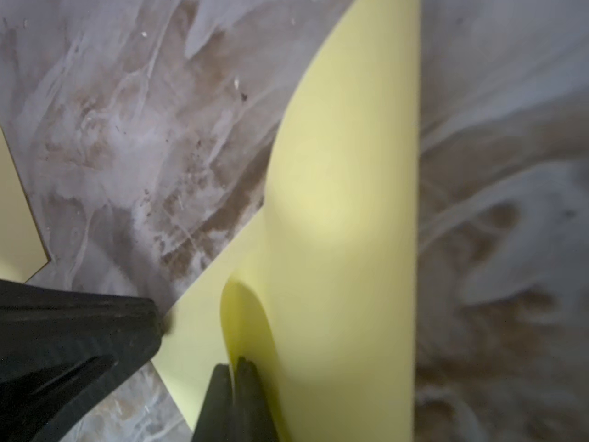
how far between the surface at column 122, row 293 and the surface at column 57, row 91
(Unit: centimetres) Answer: 8.5
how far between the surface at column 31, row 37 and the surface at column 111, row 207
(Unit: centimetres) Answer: 8.3
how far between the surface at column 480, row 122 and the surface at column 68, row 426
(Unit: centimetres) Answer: 13.8
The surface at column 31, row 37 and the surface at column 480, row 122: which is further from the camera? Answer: surface at column 31, row 37
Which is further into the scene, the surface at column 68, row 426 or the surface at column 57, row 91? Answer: surface at column 57, row 91
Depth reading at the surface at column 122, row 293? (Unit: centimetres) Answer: 11.6
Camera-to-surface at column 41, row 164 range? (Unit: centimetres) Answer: 12.4
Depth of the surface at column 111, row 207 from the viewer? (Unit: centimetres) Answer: 11.0
